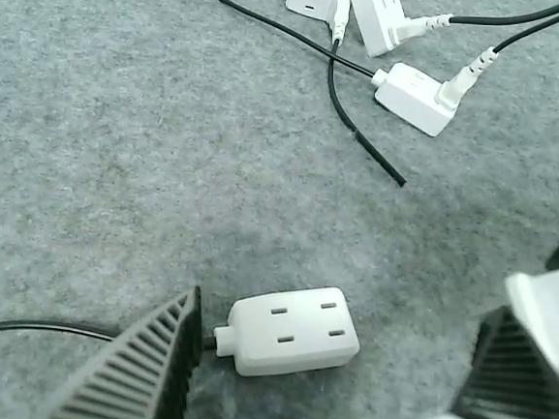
- For an observer way out past the white plug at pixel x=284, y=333 and the white corded connector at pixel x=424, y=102, facing the camera, which would be the foreground object, the white plug or the white corded connector?
- the white corded connector
- Suppose the white plug is dragged straight away from the white corded connector. Which way does it move in the camera's view, right or left?
- left
- Would the white corded connector sit on the right once the photo is rotated through 180 degrees?
- no
- If an ultrasonic sensor beside the lens pinged both, which echo would return last: the white plug or the white corded connector?
- the white corded connector
